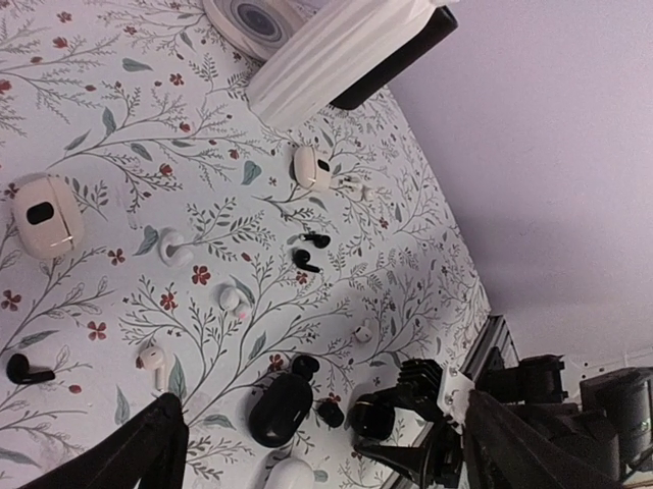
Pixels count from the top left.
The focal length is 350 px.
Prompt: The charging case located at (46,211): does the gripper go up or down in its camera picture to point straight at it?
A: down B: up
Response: B

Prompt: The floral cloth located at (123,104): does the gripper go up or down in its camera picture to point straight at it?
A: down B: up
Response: B

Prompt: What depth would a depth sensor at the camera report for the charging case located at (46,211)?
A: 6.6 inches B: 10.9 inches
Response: A

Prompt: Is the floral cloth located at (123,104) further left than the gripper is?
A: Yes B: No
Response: A

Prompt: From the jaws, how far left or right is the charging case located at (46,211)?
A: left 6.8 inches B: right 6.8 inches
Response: A

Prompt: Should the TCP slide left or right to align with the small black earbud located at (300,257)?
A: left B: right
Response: A

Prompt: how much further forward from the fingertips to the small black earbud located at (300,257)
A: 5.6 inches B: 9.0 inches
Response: B

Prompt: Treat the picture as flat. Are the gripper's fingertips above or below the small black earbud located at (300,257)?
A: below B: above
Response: A

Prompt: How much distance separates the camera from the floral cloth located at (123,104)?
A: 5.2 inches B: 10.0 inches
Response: B

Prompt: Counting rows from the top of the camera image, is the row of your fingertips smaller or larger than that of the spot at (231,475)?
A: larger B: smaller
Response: B

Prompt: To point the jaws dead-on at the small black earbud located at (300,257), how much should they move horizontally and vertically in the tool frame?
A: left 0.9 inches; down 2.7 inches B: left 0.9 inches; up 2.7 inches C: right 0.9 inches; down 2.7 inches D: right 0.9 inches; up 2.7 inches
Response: A

